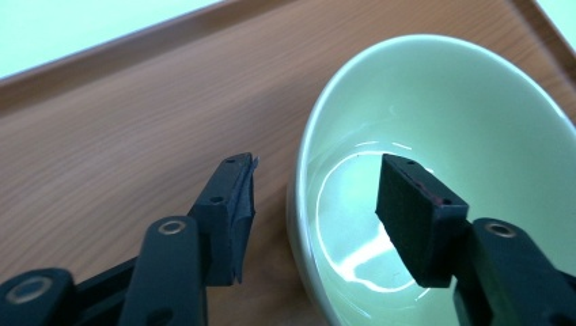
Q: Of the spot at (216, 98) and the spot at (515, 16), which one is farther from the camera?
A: The spot at (515, 16).
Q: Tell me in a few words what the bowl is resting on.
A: A brown wooden tray
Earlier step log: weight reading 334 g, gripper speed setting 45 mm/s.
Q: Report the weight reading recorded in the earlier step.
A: The weight reading was 334 g.
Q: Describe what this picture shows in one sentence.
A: A robot gripper's two dark fingers are positioned around the side of a shiny pale green bowl on a brown wooden tray.
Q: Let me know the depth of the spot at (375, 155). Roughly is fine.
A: 0.16 metres.
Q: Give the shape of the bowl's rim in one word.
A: Round
